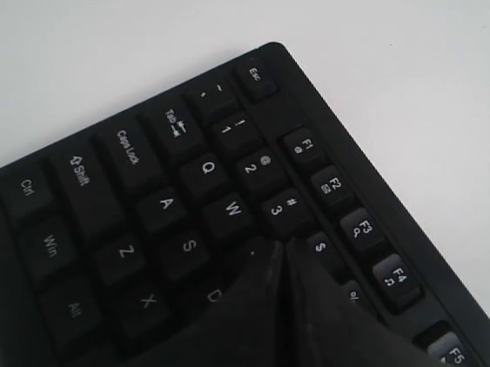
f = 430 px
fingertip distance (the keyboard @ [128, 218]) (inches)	2.6
